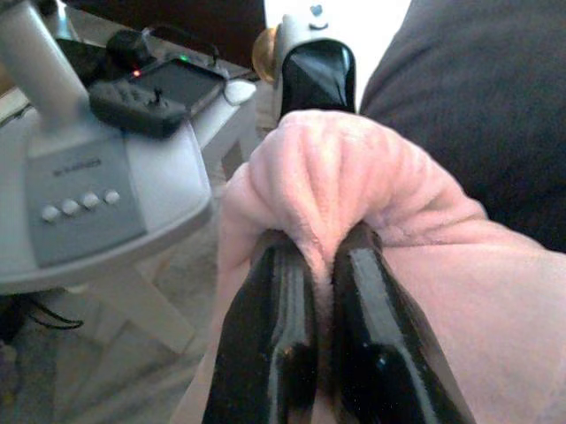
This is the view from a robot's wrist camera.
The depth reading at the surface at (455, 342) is 9.0 cm.
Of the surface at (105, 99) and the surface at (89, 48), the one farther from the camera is the surface at (89, 48).
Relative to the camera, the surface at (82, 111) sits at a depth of 36.6 cm.
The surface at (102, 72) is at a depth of 48.0 cm.
